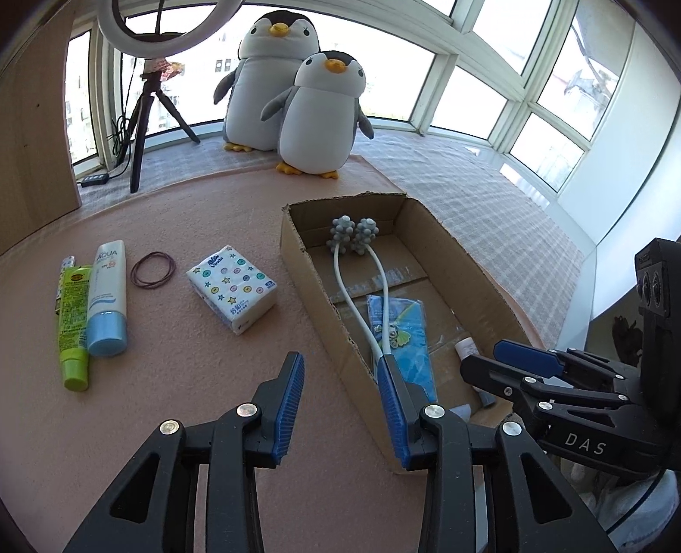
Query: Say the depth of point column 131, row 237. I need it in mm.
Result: Estimated at 255 mm.
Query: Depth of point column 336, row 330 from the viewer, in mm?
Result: It's 189 mm away.
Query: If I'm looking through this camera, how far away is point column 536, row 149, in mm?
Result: That's 1034 mm.
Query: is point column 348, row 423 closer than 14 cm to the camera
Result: No.
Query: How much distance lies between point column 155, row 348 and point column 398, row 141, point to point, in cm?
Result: It comes to 74 cm.
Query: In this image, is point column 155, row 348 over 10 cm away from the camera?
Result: Yes.
